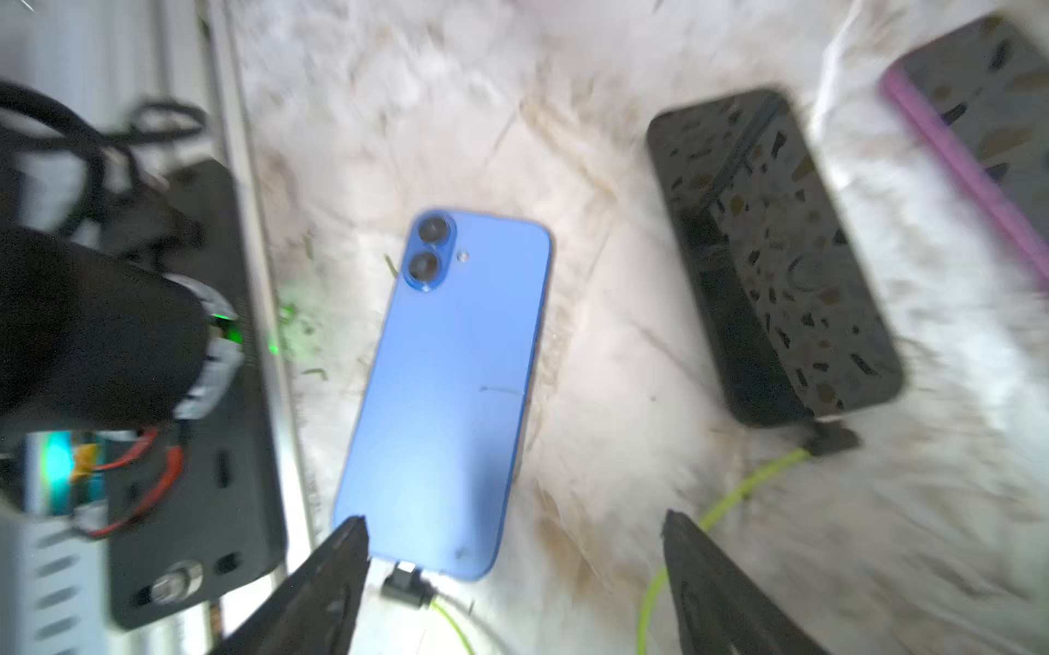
### Please check if the blue-edged phone's width goes beyond 3 cm.
Yes

### Please check if the black smartphone at 799,337's width goes beyond 4 cm.
Yes

### Let me know the length of the black smartphone at 799,337. A rough figure will do. Tell me briefly.
14 cm, roughly.

### Distance of the black smartphone at 799,337 from the lens? A rough figure will do. Answer in a sentence.
That's 16 cm.

